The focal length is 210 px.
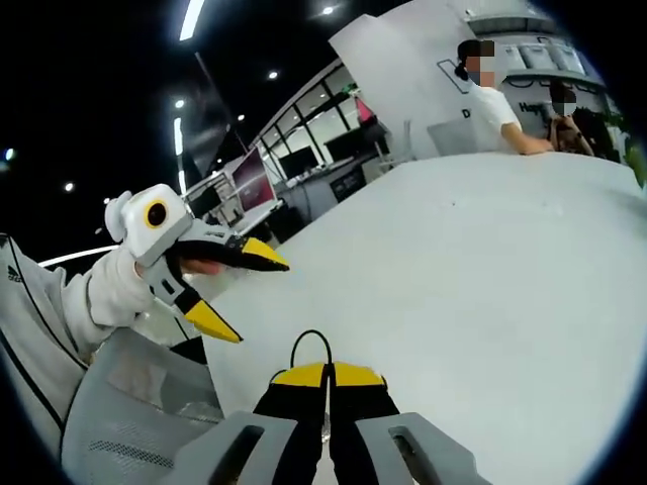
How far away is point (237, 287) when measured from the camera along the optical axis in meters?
0.574

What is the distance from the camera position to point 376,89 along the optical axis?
1799 mm

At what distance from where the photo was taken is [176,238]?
0.189m

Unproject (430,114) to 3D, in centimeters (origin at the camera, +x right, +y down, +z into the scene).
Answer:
(108.6, -149.8, 166.5)

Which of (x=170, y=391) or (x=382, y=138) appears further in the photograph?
(x=382, y=138)

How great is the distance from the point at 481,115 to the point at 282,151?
13.629 ft

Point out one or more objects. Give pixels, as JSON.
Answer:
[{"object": "ring", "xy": [301, 343]}]

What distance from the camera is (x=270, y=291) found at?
1.501 feet

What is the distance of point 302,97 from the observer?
125.03 inches

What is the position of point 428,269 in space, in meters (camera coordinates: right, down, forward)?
(0.151, 0.017, 0.292)

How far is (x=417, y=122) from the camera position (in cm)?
178.9

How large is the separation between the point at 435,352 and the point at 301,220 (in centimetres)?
250.6

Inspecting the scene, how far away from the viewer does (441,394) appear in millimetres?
142

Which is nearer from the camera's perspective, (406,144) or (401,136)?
(406,144)

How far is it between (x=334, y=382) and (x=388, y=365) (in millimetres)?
143

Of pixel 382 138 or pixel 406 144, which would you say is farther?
pixel 382 138

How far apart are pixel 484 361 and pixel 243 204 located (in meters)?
1.051

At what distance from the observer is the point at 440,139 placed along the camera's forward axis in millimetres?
1028
